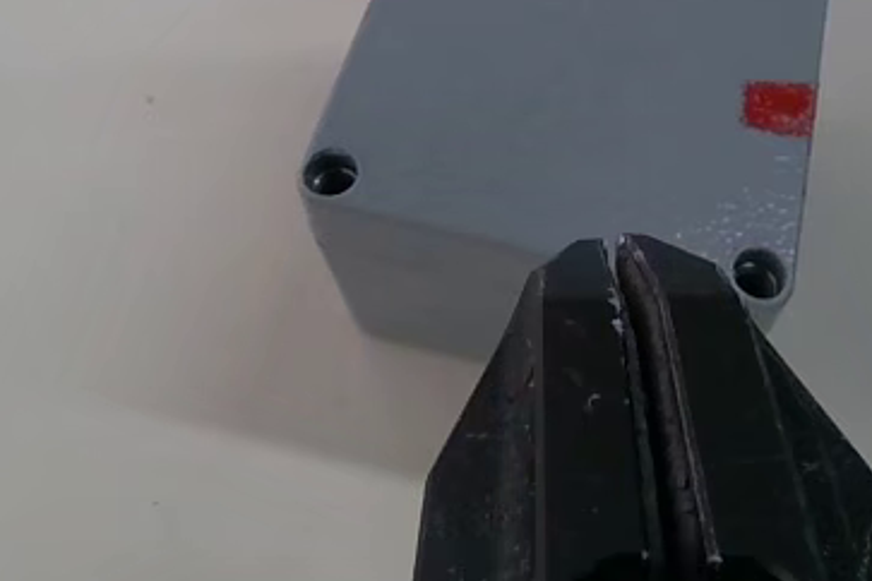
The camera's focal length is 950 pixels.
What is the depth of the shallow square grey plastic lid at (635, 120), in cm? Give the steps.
Actual size: about 6.9 cm
Edge pixels: (341, 71), (808, 149)
Size in pixels = sqrt((808 - 341)^2 + (149 - 71)^2) = 473 px
Distance = focal length * actual size / size in pixels = 950 * 6.9 / 473 = 13.9 cm
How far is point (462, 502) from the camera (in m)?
0.06
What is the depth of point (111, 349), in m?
0.17
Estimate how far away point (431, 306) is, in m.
0.15
